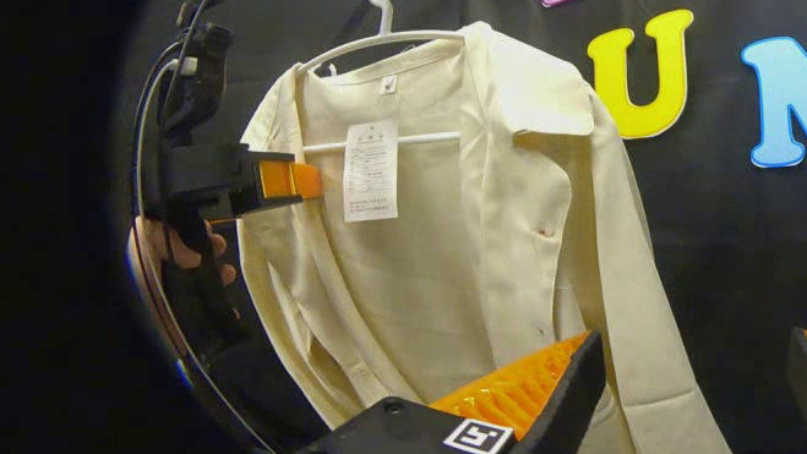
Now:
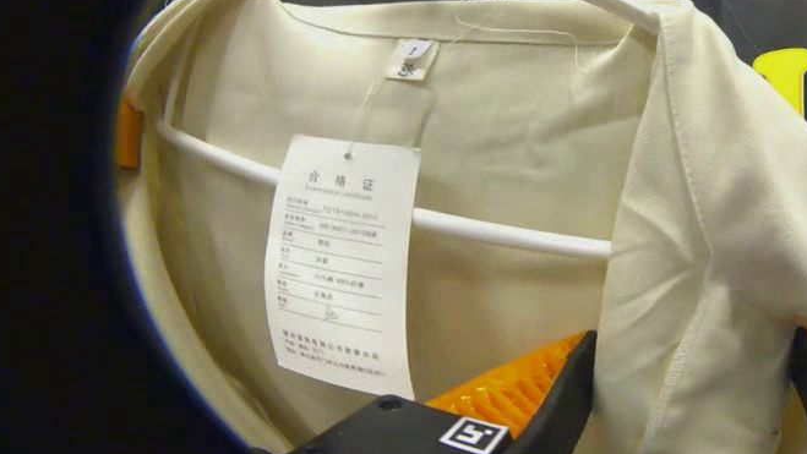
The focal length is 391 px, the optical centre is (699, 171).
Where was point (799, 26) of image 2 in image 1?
out of view
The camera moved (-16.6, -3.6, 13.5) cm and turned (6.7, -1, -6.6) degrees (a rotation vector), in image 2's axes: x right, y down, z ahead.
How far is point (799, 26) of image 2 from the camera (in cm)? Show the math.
In image 1: out of view, so can't triangulate
Depth ≈ 70.7 cm
